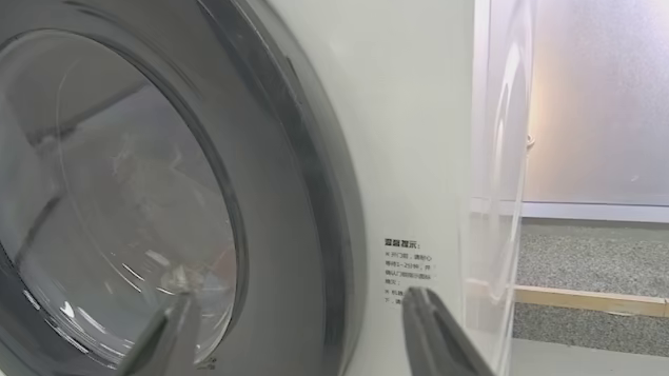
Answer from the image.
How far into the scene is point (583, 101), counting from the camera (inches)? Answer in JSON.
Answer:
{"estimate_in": 46.0}
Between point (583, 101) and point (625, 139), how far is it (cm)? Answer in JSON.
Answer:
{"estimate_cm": 12.4}
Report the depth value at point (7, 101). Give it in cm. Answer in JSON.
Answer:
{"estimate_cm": 45.7}
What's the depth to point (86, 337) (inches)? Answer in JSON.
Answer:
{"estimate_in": 19.8}
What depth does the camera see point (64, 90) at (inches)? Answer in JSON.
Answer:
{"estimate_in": 17.3}
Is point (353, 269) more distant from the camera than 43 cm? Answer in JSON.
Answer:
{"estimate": false}
